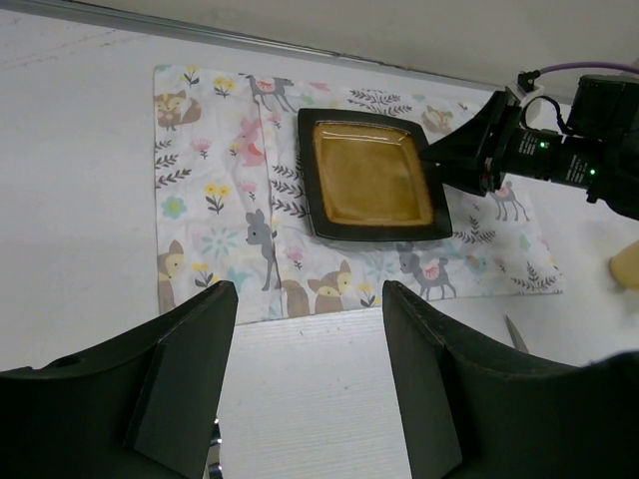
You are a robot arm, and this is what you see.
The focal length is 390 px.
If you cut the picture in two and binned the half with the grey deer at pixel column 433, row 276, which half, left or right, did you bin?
Right
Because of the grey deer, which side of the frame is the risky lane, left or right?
Right
